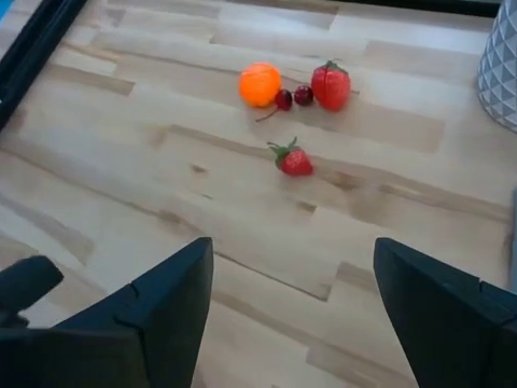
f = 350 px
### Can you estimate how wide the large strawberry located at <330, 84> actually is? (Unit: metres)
0.049

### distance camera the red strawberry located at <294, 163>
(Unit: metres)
0.369

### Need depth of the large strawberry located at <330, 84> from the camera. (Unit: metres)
0.379

